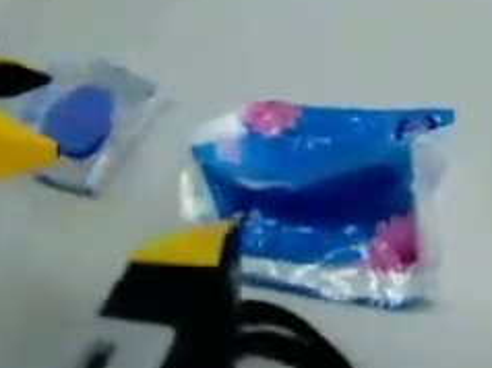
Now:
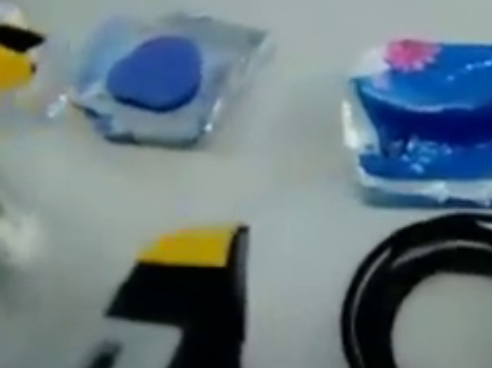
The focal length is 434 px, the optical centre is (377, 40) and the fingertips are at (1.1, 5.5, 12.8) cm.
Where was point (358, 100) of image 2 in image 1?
[199, 168]
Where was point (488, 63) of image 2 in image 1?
[347, 131]
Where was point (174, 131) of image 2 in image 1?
[78, 178]
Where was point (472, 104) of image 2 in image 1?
[295, 185]
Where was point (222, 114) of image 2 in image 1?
[109, 167]
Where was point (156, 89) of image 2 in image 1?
[70, 137]
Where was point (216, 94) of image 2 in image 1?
[104, 147]
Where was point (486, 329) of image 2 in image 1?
out of view
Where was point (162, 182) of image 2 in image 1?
[65, 225]
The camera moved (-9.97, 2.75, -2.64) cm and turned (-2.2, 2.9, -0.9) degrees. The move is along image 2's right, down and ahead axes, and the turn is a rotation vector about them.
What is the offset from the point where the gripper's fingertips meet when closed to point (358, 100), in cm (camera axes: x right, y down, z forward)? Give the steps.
Same point in image 1: (199, 168)
Lens distortion: too large to triangulate
Estimated depth ≈ 24.1 cm
Right of the camera = (x − centre x) × depth / focal length = (358 − 377) × 24.1 / 434 = -1.1 cm
Down from the camera = (y − centre y) × depth / focal length = (100 − 40) × 24.1 / 434 = 3.3 cm
From the fingertips = (right, down, depth) − fingertips = (-1.1, 3.3, 24.1) − (1.1, 5.5, 12.8) = (-2.2, -2.2, 11.3) cm
Would the fingertips close on that exact spot? no
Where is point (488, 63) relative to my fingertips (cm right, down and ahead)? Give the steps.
Same point in image 1: (347, 131)
Lens distortion: small
Corrected for the turn = (347, 131) rotated by (2.2, -2.9, 0.9) degrees = (324, 113)
Parallax in x = 324 − 488 = -164 px
Pixels from centre = 324 − 377 = -53 px
Depth = (focal length × move right − pixels from centre × move ahead) / parallax = (434 × (-9.97) − (-53) × (-2.64)) / (-164) = (-4326.98 − 139.92) / (-164) = -4466.9 / (-164) = 27.2 cm
Right of the camera ≈ 7.2 cm
Down from the camera ≈ 1.5 cm
From the fingertips = (right, down, depth) − fingertips = (7.2, 1.5, 27.2) − (1.1, 5.5, 12.8) = (6.1, -4.0, 14.4) cm
Would the fingertips close on that exact spot? no
